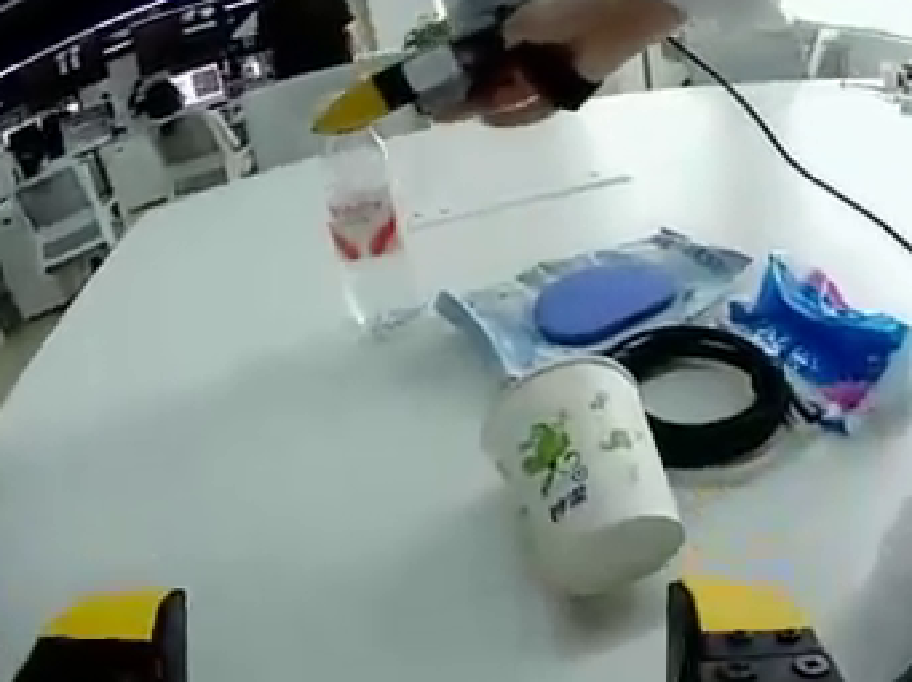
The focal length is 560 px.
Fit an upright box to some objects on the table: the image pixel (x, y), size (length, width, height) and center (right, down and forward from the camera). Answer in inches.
1. white paper cup: [571, 439]; [3.0, 2.5, 2.5]; [2.0, 2.4, 8.6] in

